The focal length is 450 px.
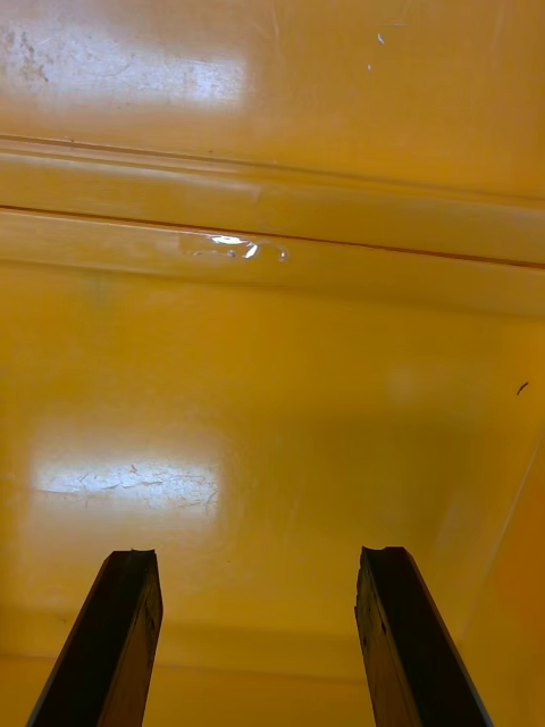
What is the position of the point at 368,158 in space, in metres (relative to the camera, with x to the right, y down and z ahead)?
(0.044, -0.079, 0.181)

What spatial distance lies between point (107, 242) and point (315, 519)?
0.579 feet

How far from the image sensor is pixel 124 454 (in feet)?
0.76

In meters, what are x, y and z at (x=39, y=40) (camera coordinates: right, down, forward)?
(-0.085, -0.119, 0.167)

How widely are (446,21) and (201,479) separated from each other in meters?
0.23

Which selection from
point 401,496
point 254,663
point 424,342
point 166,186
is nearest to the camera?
point 166,186

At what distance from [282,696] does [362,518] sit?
142mm

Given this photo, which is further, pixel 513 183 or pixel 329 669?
pixel 329 669

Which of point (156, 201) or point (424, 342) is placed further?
point (424, 342)

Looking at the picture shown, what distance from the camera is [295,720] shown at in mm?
276

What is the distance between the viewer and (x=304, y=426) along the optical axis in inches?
8.81

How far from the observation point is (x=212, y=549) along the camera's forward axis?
0.25 m

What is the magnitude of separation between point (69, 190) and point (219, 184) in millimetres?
62

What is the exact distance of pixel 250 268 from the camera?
0.20 meters

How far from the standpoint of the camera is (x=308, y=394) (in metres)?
0.22

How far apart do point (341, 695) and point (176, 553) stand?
0.15 metres

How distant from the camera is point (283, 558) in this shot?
0.25 m

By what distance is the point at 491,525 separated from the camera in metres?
0.24

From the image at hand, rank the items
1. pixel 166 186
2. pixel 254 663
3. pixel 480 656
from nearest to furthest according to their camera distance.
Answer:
pixel 166 186, pixel 480 656, pixel 254 663

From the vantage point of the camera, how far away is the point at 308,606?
266 millimetres

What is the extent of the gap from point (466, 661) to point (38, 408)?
0.964ft

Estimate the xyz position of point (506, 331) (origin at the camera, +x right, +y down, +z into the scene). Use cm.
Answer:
(11.4, -1.0, 20.6)

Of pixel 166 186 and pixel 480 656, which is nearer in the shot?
pixel 166 186
